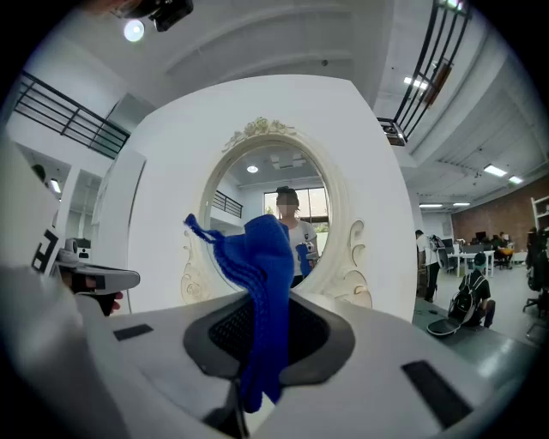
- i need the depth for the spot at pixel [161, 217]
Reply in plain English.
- It's roughly 50.7 cm from the lens.
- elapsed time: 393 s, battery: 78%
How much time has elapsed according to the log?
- The elapsed time is 393 s.
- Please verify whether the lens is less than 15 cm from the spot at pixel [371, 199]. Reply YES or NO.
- NO
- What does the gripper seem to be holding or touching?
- It is holding a bright blue, soft-looking fabric item with a ribbed or fringed edge.
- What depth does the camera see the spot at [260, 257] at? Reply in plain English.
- Around 9.1 cm.
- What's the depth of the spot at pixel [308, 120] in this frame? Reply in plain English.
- Close to 42.4 cm.
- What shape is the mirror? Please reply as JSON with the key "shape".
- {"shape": "oval"}
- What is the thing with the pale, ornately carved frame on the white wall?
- It is a mirror with a decorative carved frame.
